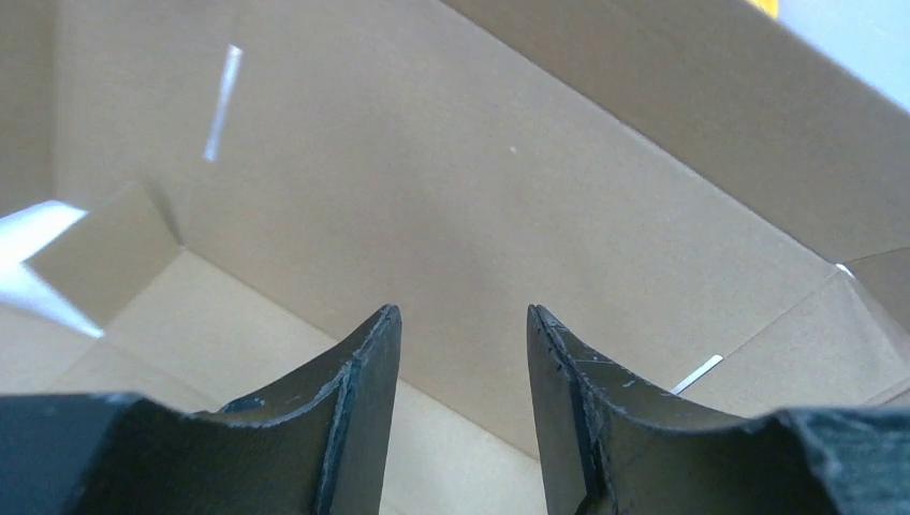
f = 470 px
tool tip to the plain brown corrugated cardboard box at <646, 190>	8.9 centimetres.
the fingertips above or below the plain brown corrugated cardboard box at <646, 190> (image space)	Below.
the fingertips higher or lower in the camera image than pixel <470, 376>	Higher.
